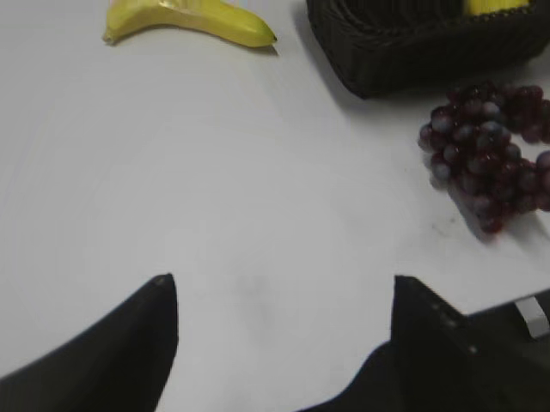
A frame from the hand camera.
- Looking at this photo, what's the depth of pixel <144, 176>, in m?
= 0.362
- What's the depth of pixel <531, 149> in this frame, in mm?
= 413
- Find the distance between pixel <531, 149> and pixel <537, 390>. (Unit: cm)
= 40.9
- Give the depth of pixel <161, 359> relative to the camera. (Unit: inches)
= 4.2
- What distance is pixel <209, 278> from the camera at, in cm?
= 32.0
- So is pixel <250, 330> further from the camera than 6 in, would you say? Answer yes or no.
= yes
